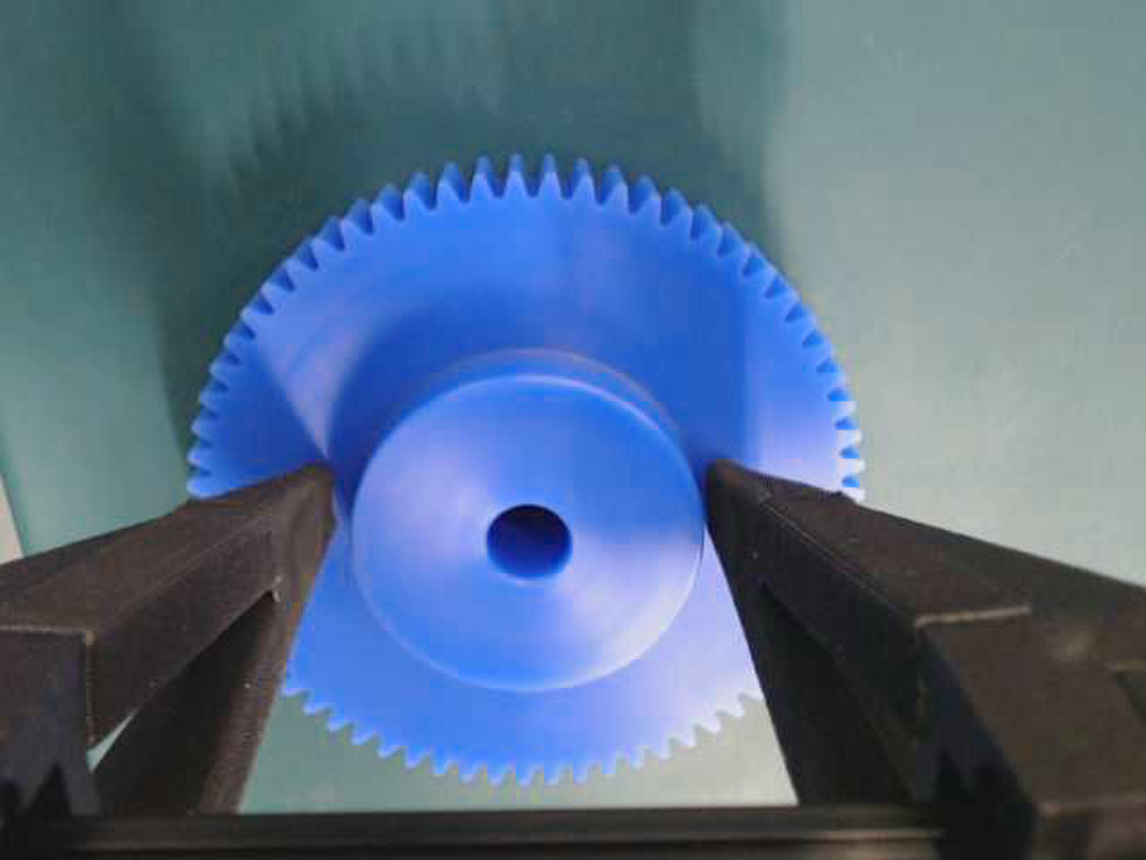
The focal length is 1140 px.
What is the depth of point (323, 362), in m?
0.17
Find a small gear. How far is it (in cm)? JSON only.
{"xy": [523, 473], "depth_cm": 16.5}
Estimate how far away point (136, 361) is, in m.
0.18
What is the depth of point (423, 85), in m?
0.17
